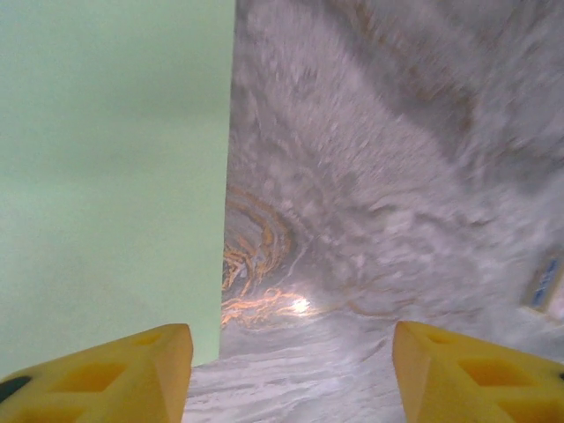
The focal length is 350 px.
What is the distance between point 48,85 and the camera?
0.420 ft

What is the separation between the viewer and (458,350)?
0.072 meters

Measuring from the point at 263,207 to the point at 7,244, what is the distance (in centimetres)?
10.8

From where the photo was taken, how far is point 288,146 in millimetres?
177

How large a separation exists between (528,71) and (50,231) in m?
0.313

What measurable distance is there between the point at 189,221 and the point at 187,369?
8.4cm

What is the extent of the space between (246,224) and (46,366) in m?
0.114

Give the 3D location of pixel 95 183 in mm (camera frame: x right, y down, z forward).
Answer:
(-79, -12, 142)

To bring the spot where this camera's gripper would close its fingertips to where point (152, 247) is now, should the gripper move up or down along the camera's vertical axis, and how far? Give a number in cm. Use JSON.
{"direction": "up", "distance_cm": 1.9}

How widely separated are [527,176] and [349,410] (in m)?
0.228

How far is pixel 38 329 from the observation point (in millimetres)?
144

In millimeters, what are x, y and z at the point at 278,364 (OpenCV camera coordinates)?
(-5, 90, 205)

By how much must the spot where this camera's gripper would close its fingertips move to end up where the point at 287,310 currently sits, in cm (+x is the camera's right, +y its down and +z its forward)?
(-0.1, 2.2, 10.7)

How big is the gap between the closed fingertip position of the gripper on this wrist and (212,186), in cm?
9.3

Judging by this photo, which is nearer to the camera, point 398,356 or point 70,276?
point 398,356

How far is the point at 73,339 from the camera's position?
15.1 centimetres

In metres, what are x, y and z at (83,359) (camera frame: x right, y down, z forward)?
(-0.042, 0.031, 0.071)

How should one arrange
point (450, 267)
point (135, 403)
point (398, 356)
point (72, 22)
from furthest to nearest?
point (450, 267) → point (72, 22) → point (398, 356) → point (135, 403)

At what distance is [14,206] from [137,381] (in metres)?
0.108

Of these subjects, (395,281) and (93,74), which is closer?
(93,74)

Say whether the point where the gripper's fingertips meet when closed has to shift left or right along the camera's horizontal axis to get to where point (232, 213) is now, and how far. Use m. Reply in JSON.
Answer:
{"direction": "left", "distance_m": 0.028}

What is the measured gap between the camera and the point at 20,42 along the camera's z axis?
0.400 feet

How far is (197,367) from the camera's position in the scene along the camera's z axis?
181 mm

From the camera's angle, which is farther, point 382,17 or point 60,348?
point 382,17

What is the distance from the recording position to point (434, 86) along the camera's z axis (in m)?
0.212

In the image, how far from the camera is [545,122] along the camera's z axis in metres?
0.272

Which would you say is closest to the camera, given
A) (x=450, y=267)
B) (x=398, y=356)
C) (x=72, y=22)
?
(x=398, y=356)
